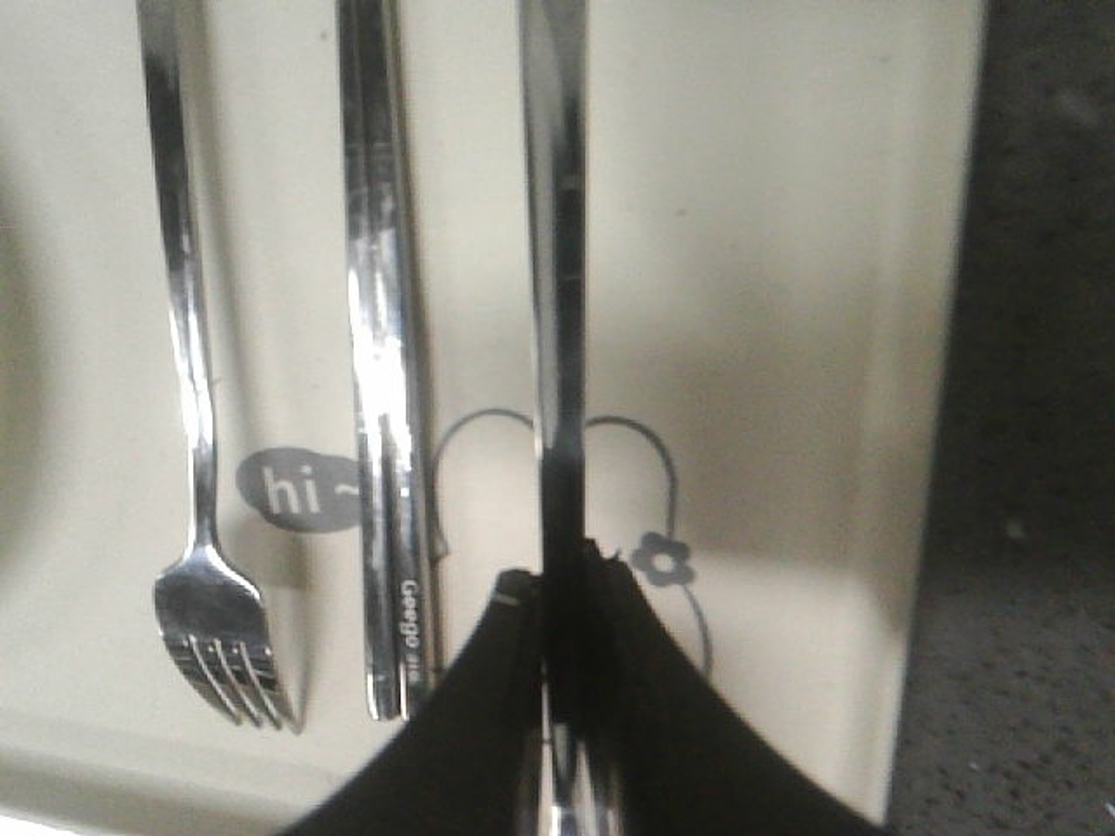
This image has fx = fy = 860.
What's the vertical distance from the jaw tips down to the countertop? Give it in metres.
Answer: The tool tip's height over the countertop is 0.049 m.
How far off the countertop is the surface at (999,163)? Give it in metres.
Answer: Measured up from the countertop, the surface at (999,163) is at 0.000 m.
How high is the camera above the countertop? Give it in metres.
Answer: The camera is 0.152 m above the countertop.
